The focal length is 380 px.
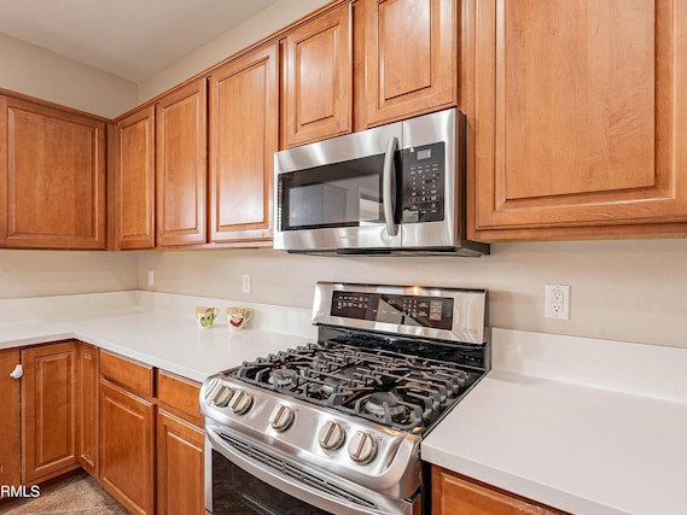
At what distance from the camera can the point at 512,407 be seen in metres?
1.06

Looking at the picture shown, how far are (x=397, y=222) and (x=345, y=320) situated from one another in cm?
60

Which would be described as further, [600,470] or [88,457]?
[88,457]

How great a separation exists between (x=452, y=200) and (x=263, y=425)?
0.85m

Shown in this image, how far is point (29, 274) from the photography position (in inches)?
95.9

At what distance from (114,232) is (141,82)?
1332 mm

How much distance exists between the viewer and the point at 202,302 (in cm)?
244

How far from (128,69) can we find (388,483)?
3.24 m

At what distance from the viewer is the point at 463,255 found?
1.39 metres

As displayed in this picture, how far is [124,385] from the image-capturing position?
178 centimetres

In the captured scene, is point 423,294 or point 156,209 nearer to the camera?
point 423,294

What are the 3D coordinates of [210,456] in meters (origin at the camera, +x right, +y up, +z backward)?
(-0.45, -0.68, -1.28)

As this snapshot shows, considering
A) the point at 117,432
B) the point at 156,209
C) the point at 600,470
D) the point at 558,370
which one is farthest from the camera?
the point at 156,209

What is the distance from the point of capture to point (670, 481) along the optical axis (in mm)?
720

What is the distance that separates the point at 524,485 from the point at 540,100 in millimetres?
935

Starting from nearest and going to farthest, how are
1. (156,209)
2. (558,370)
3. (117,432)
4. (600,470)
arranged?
(600,470), (558,370), (117,432), (156,209)

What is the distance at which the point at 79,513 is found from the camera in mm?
1930

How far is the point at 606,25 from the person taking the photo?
0.94 meters

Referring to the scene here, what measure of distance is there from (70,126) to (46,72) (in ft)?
1.79

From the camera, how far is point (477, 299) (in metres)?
1.36

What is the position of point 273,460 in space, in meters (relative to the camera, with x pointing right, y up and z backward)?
(-0.20, -0.58, -1.07)

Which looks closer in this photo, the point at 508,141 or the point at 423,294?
the point at 508,141

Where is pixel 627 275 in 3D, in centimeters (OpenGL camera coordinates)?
(87, -6, -117)
